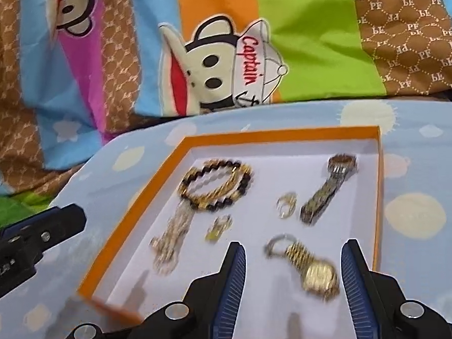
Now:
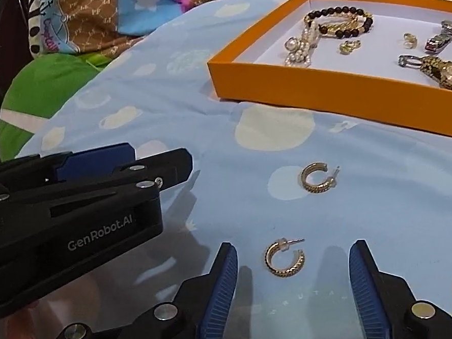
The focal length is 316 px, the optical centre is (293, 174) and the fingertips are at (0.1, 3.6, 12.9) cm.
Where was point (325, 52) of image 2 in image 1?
[194, 239]
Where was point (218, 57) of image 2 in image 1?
[85, 282]
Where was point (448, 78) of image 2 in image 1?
[309, 283]
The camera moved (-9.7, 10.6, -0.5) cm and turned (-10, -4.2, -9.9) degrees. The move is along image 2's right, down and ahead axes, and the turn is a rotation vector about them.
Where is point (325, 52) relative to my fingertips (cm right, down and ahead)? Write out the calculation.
Match in image 1: (194, 239)
Lens distortion: too large to triangulate
Depth ≈ 26.9 cm
Right of the camera ≈ 2.9 cm
Down from the camera ≈ -11.0 cm
From the fingertips = (right, down, depth) - fingertips = (2.9, -11.0, 26.9) - (0.1, 3.6, 12.9) = (2.8, -14.6, 14.0) cm
If I closed now, would that point be between the fingertips? no
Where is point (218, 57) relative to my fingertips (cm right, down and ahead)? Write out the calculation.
Match in image 1: (85, 282)
Lens distortion: too large to triangulate
Depth ≈ 22.1 cm
Right of the camera ≈ -5.6 cm
Down from the camera ≈ -8.8 cm
From the fingertips = (right, down, depth) - fingertips = (-5.6, -8.8, 22.1) - (0.1, 3.6, 12.9) = (-5.7, -12.4, 9.2) cm
If I closed now, would that point be between the fingertips? no
